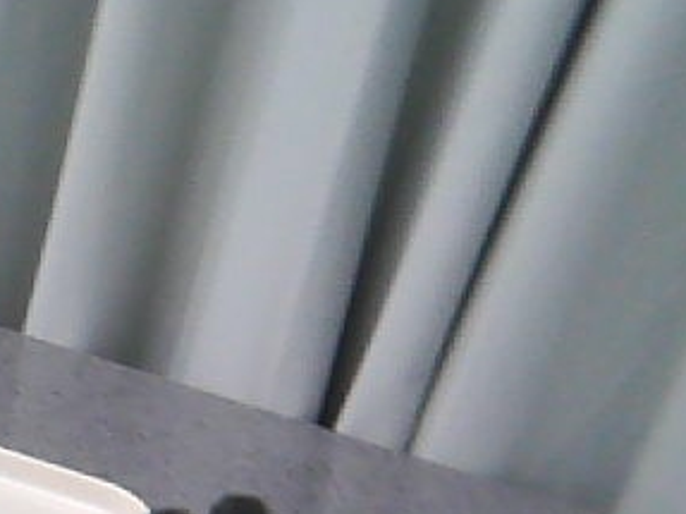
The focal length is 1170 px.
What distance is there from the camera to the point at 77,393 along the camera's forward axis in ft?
2.041

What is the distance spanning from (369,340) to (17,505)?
23.9 centimetres

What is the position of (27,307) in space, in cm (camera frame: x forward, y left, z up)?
(73.3, 20.1, -3.2)

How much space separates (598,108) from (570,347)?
12.7cm

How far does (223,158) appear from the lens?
2.173ft

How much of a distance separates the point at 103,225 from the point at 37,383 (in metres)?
0.103

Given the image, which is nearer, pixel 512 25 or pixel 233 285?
pixel 512 25

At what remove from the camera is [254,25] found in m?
0.643

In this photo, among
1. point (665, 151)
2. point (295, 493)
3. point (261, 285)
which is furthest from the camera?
point (261, 285)

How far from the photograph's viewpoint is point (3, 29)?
665mm

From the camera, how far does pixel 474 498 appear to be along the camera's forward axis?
618 millimetres

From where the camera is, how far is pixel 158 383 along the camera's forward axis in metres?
0.661

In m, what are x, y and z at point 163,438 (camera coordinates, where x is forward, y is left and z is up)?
(0.594, 0.091, -0.093)

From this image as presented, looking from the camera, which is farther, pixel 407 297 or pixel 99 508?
pixel 407 297

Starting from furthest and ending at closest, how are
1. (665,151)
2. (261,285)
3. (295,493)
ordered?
(261,285) → (665,151) → (295,493)

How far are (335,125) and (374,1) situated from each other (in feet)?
0.216

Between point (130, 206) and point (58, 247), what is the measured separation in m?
0.049

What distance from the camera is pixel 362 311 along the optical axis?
2.181 feet

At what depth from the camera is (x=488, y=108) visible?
60.7 cm

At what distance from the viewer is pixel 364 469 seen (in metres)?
0.619

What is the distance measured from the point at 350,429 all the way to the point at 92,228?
18.6cm

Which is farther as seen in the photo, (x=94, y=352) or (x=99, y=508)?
(x=94, y=352)

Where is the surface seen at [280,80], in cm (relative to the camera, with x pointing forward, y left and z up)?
(63.4, 3.3, 9.5)
